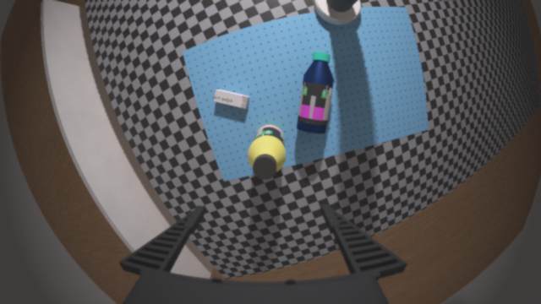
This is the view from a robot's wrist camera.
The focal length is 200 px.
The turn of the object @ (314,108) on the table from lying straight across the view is 83°.
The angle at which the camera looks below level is 72°.
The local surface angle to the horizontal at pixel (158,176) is 0°.
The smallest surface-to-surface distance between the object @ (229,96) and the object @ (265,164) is 4.6 centimeters.
